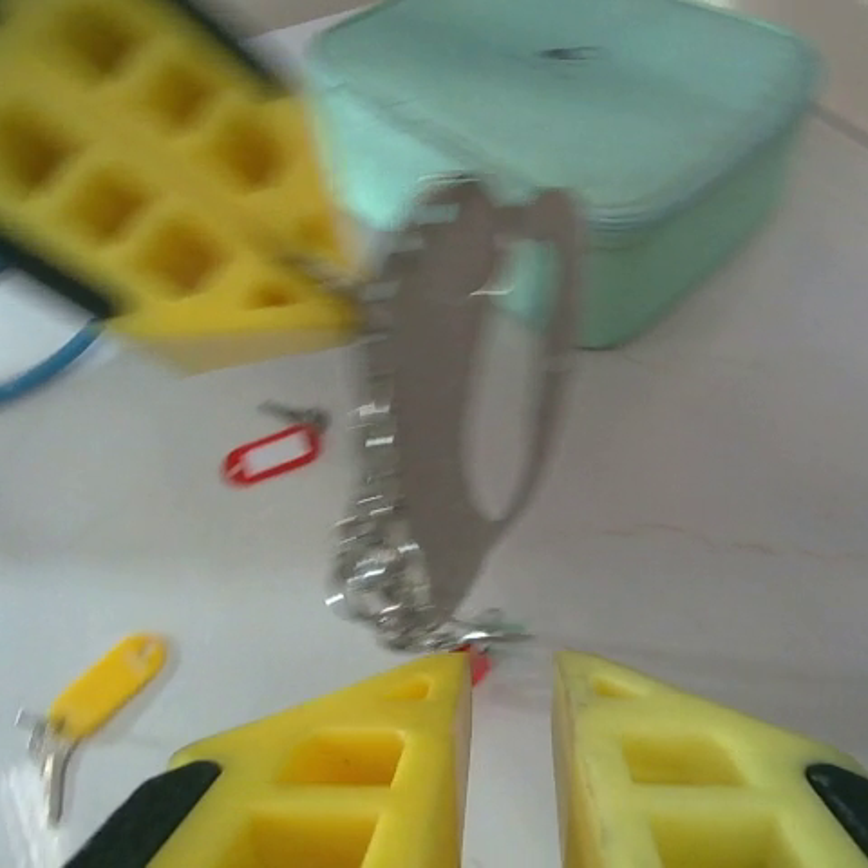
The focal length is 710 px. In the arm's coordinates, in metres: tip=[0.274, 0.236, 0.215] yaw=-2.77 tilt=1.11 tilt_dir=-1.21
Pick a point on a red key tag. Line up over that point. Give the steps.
Red key tag: at (286, 451)
Where the gripper would land: (498, 858)
Error right in the picture ~ -0.108 m
Error up in the picture ~ 0.174 m
Picture right, in the arm's axes = (cos(yaw), sin(yaw)) = (cos(-2.77), sin(-2.77)) = (-0.932, -0.363)
Picture up, in the arm's axes = (-sin(yaw), cos(yaw)) = (0.363, -0.932)
Move = error right * picture right + error up * picture up = -0.108 * (-0.932, -0.363) + 0.174 * (0.363, -0.932) = (0.164, -0.123) m
Goal = tip + move = (0.274, 0.236) + (0.164, -0.123) = (0.438, 0.113) m
Length of the move = sqrt(0.164**2 + (-0.123)**2) = 0.205 m
Lined up before the move (within 0.02 m)? 0.205 >= 0.02, so no
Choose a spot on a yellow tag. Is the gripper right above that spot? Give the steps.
Yellow tag: at (98, 695)
Where the gripper would land: (498, 858)
Error right in the picture ~ -0.162 m
Error up in the picture ~ 0.053 m
Picture right, in the arm's axes = (cos(yaw), sin(yaw)) = (cos(-2.77), sin(-2.77)) = (-0.932, -0.363)
Picture up, in the arm's axes = (-sin(yaw), cos(yaw)) = (0.363, -0.932)
Move = error right * picture right + error up * picture up = -0.162 * (-0.932, -0.363) + 0.053 * (0.363, -0.932) = (0.170, 0.009) m
Goal = tip + move = (0.274, 0.236) + (0.170, 0.009) = (0.444, 0.245) m
Length of the move = sqrt(0.170**2 + 0.009**2) = 0.170 m
Lined up (within 0.02 m)? 0.170 >= 0.02, so no
